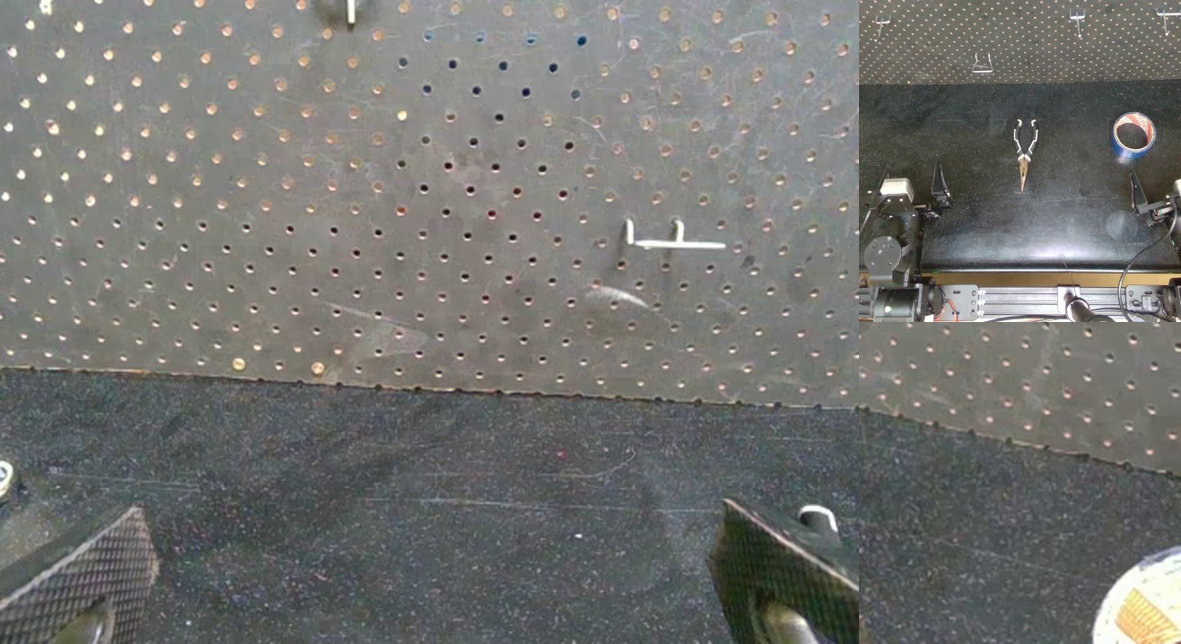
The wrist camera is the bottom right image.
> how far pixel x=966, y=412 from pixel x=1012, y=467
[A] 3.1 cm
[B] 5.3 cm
[B] 5.3 cm
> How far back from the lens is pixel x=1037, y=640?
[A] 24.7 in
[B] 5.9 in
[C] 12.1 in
[C] 12.1 in
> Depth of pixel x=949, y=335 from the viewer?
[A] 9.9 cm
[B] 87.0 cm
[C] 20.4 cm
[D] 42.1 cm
[D] 42.1 cm
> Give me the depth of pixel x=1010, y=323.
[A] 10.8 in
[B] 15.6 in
[B] 15.6 in
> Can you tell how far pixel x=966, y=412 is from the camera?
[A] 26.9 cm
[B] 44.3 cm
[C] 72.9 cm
[B] 44.3 cm
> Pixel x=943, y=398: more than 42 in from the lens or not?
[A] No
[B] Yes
[A] No
